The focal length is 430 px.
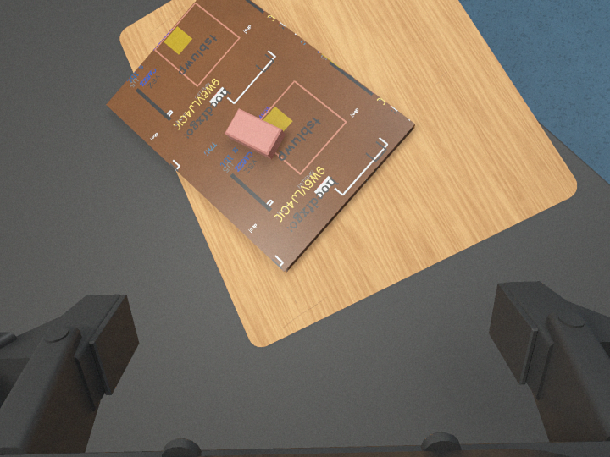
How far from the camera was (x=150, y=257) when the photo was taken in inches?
15.25

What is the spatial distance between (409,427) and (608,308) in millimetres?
172

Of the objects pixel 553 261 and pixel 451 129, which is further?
pixel 451 129

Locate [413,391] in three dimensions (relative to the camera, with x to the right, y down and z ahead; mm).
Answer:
(84, 127, 331)

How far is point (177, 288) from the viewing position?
1.242 ft

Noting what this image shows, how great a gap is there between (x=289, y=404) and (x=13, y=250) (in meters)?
0.306

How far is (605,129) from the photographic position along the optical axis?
967 mm

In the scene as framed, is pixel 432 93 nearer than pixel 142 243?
Yes

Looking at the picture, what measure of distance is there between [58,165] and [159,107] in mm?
122

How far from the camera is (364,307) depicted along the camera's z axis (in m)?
0.346

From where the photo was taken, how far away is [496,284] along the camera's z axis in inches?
12.98

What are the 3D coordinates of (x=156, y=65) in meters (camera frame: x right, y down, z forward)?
(-0.140, -0.154, 0.401)

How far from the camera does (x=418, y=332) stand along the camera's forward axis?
1.101ft

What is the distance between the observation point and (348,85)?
1.191ft

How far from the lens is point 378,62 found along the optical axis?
14.63 inches

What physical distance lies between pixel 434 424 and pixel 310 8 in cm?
37.0

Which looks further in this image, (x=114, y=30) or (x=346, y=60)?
(x=114, y=30)
